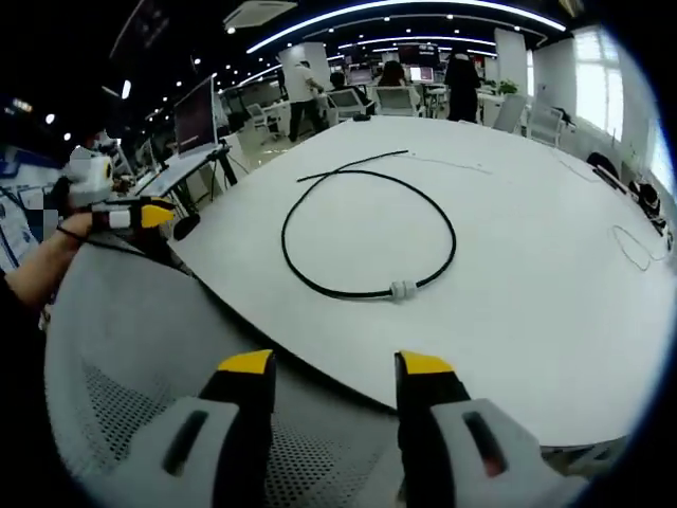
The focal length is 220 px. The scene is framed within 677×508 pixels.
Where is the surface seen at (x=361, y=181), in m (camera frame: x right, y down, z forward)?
(0.047, -0.147, 0.423)

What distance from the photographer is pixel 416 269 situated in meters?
0.26

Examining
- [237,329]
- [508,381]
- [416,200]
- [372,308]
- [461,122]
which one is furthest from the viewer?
[461,122]

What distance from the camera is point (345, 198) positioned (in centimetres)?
39.7

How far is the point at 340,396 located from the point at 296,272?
0.579ft

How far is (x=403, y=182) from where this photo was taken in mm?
381

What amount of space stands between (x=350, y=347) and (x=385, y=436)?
10.3cm

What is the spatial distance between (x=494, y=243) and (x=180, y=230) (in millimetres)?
712

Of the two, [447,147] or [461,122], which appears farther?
[461,122]

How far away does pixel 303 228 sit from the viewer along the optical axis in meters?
0.37

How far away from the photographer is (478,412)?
0.05 metres

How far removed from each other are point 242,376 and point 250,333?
212mm

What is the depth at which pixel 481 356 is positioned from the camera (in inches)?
6.80

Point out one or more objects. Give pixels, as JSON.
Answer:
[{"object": "small pale cable gland", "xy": [401, 289]}]

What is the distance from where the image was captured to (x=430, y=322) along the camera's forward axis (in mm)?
215

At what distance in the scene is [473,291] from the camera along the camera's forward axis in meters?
0.22

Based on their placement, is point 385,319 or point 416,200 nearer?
point 385,319

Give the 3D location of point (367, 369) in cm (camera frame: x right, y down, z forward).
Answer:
(3.0, 11.4, 20.2)
